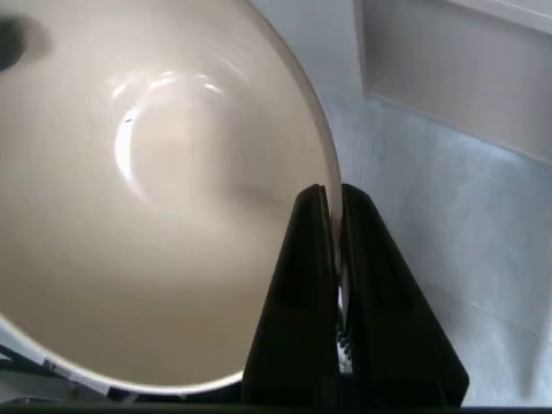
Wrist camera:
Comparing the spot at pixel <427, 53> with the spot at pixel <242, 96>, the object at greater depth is the spot at pixel <427, 53>.
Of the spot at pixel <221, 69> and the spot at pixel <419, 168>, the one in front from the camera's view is the spot at pixel <221, 69>.
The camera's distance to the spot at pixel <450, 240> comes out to 628 millimetres.
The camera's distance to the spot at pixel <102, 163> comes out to 183 millimetres.
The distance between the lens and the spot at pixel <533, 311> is 588 millimetres.
